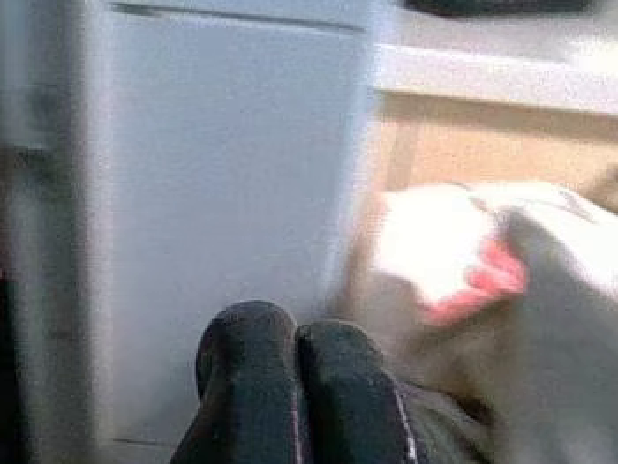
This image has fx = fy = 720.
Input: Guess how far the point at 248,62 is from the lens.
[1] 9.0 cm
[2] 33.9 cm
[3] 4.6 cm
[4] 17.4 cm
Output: [2]
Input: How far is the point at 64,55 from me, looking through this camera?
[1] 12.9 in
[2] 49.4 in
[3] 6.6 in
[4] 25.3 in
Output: [1]
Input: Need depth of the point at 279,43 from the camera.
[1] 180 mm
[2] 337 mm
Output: [2]
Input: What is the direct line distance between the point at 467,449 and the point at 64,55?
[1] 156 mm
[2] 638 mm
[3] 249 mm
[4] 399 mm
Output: [3]
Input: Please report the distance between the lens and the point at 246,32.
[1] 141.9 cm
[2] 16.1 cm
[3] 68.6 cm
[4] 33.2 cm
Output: [4]
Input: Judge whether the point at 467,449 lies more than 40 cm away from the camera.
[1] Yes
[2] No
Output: [2]
